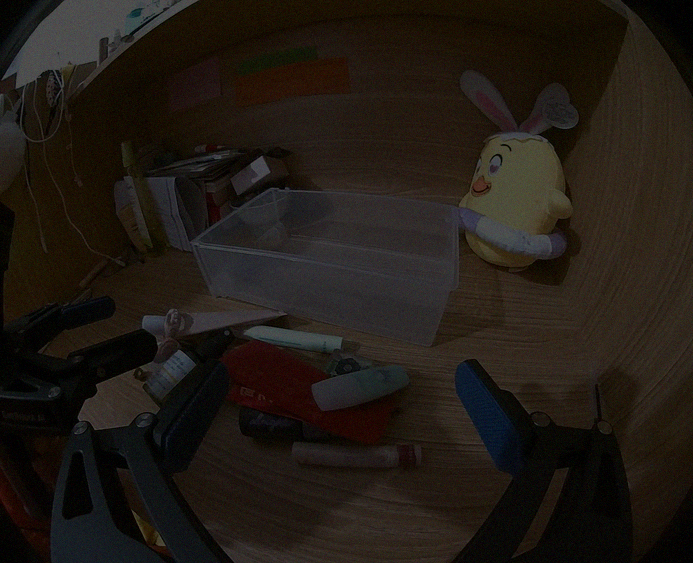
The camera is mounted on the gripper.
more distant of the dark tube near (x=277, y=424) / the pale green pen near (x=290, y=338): pale green pen
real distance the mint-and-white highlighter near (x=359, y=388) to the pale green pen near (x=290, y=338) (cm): 9
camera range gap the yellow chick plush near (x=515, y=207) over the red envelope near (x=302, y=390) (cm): 6
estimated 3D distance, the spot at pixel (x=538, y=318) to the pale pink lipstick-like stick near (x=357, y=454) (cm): 24
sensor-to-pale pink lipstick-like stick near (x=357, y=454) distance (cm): 14
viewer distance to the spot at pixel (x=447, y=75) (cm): 27
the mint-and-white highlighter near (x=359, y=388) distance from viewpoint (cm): 16
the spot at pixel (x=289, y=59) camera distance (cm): 31
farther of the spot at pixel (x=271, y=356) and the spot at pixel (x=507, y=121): spot at pixel (x=507, y=121)
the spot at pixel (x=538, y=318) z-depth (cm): 24
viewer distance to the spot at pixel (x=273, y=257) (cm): 22
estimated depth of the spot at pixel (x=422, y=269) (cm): 32
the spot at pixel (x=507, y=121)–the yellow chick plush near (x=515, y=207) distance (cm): 14
